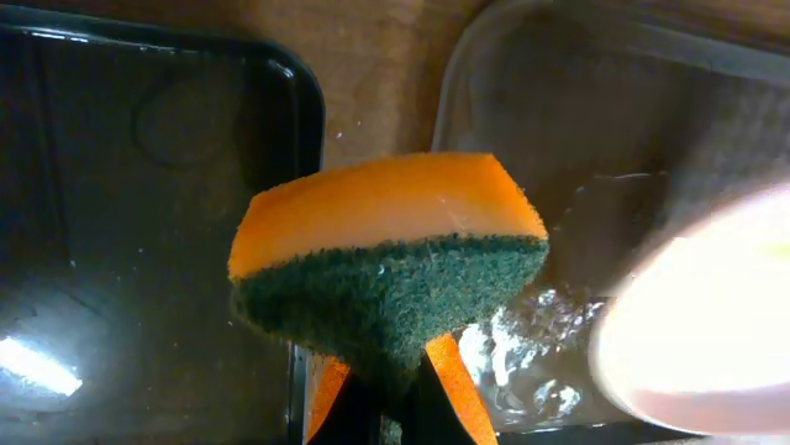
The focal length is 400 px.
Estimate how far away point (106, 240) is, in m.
0.19
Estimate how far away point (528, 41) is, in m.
0.20
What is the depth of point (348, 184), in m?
0.07
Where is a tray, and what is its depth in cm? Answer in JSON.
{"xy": [163, 121], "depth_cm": 17.8}
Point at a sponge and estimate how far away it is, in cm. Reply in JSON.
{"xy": [388, 246], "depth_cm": 6.5}
